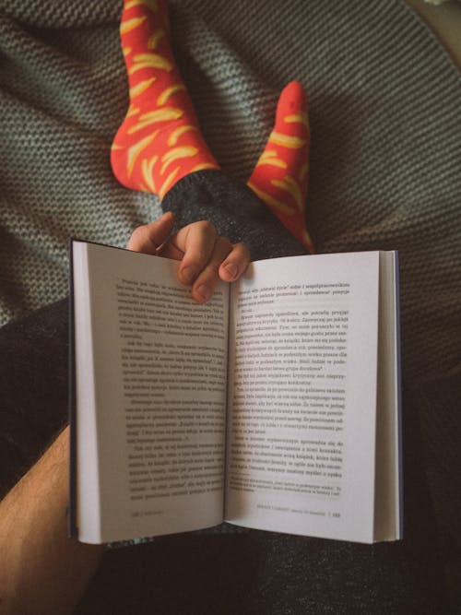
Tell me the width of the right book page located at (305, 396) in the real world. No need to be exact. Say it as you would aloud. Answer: Eleven centimetres
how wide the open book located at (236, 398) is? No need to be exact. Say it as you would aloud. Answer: Twenty-four centimetres
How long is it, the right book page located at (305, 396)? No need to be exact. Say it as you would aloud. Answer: Twenty-one centimetres
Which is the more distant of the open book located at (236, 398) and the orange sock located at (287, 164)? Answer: The orange sock
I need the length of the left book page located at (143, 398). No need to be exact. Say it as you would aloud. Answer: Twenty-one centimetres
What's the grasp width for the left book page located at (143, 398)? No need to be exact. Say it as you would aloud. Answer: Eleven centimetres
